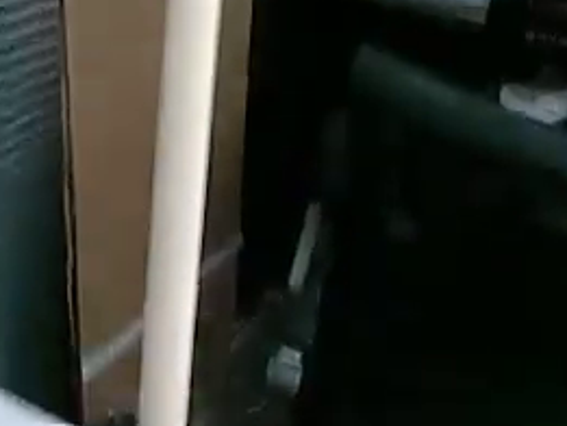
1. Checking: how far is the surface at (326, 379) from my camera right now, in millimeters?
750 mm
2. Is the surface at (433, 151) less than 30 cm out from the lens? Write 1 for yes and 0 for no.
0
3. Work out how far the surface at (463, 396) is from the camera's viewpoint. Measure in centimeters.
69.8 cm
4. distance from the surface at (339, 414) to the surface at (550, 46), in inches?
25.3 in
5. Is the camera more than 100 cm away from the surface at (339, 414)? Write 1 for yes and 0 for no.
0
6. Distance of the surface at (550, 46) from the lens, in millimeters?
1223 mm
